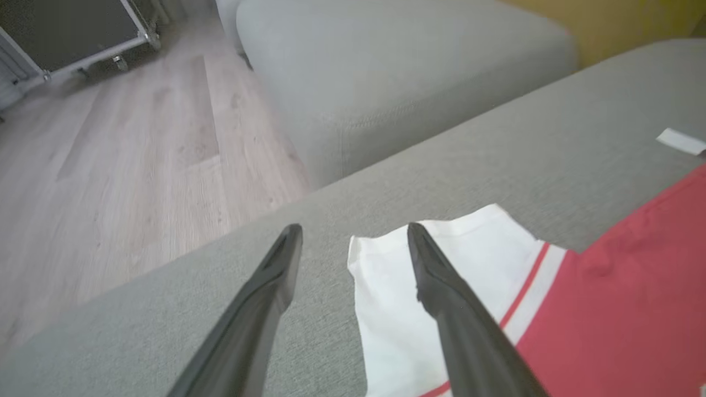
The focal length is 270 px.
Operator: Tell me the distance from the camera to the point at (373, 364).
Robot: 0.166 metres
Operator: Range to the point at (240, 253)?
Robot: 0.261 metres
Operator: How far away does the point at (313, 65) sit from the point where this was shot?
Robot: 0.528 metres
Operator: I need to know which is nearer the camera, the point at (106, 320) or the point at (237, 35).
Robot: the point at (106, 320)
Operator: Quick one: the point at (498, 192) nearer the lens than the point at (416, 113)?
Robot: yes
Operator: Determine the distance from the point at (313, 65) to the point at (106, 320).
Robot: 0.506 metres
